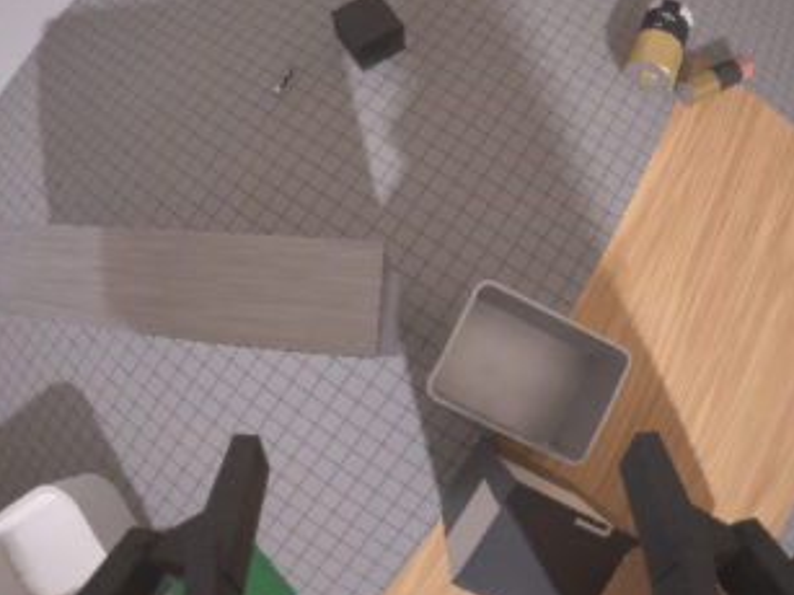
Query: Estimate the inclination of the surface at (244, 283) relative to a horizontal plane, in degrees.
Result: 0
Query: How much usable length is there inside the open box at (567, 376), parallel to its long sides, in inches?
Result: 3
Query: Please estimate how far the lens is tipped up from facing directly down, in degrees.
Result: 7
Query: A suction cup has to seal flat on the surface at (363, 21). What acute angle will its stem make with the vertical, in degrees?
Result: 0
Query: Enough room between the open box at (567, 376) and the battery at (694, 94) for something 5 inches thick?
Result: yes
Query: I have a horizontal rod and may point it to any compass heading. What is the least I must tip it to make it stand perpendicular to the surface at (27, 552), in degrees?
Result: 90
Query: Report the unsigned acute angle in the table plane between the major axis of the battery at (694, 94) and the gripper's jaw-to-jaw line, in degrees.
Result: 28
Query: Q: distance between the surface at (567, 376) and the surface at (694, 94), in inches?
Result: 8
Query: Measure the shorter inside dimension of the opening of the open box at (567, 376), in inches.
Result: 2
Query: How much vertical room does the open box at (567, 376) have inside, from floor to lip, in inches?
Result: 2
